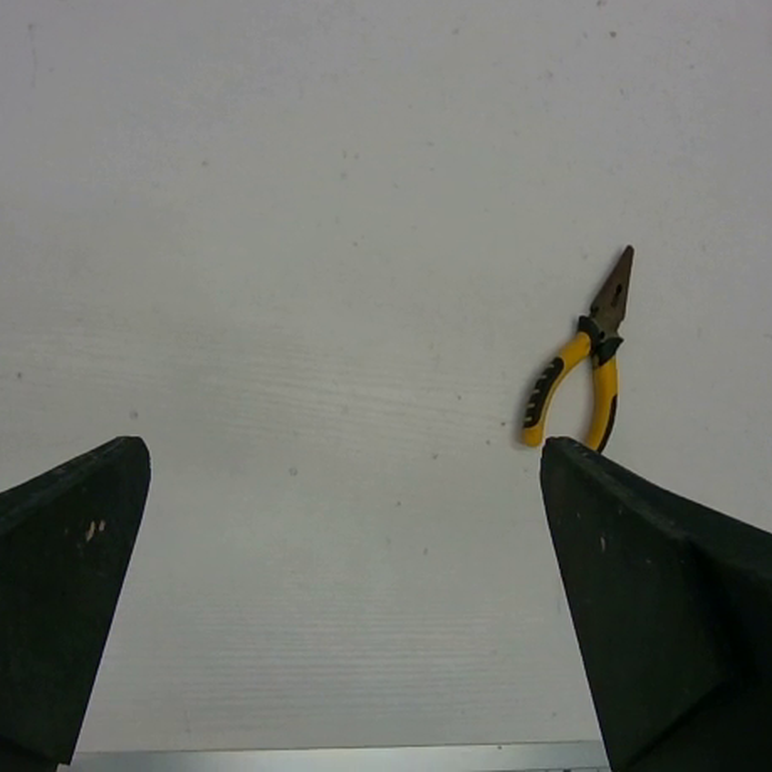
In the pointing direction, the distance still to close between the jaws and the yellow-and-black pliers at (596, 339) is 8.1 in.
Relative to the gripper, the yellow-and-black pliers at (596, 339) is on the right.
